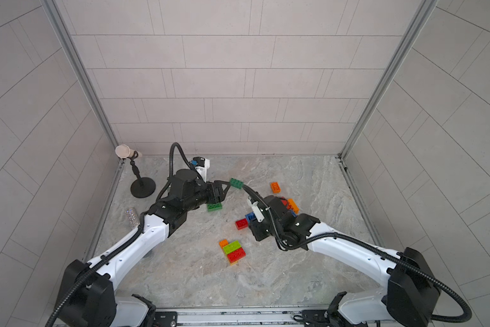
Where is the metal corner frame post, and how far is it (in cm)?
(429, 0), 71.9 cm
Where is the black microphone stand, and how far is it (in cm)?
(143, 187), 106.6 cm
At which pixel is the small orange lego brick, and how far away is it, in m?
(276, 189), 1.064 m
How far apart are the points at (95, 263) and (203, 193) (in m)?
0.33
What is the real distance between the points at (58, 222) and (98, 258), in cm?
47.7
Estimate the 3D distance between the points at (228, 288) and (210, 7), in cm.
93.1
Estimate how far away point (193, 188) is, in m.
0.62
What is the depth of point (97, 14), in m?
1.18
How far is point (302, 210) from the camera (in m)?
1.01
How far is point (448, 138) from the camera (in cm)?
68.6
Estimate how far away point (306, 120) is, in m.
1.10
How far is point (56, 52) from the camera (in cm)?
77.3
